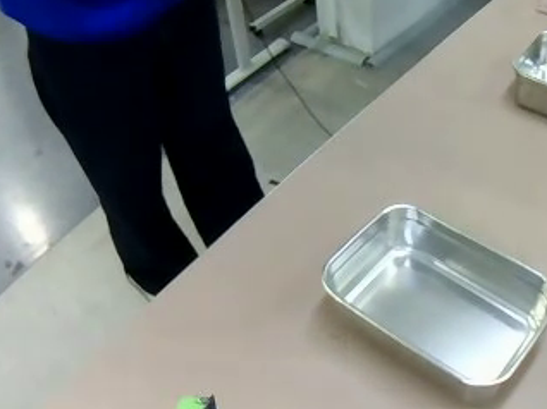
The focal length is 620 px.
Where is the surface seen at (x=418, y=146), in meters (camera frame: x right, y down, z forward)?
(0.167, -0.068, 0.711)

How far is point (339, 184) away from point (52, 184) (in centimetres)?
173.2

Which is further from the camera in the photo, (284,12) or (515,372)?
(284,12)

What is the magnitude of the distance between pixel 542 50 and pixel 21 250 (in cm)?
174.1

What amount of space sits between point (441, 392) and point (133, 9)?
667mm

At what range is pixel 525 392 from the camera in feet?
1.584

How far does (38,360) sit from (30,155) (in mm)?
928

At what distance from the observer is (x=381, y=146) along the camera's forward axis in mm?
719

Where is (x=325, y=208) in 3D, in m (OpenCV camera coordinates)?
(0.055, 0.005, 0.663)

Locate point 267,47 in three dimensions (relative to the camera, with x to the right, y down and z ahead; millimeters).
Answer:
(-36, -656, 2569)

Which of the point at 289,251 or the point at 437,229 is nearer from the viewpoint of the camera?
the point at 437,229

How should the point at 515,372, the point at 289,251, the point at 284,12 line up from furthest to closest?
the point at 284,12 > the point at 289,251 > the point at 515,372

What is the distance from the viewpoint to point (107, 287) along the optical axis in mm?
1824

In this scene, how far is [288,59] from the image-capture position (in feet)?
8.216

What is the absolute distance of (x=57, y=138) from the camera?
2.360 meters

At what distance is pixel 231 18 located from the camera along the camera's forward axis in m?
2.316

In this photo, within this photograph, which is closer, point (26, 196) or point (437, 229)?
point (437, 229)

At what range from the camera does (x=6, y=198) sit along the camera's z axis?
2163mm

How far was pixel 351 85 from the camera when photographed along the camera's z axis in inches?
91.97

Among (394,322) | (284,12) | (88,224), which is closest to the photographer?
(394,322)

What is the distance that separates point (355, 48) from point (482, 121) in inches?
73.27

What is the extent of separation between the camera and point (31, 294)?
1.846 metres

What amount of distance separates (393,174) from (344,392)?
0.269m
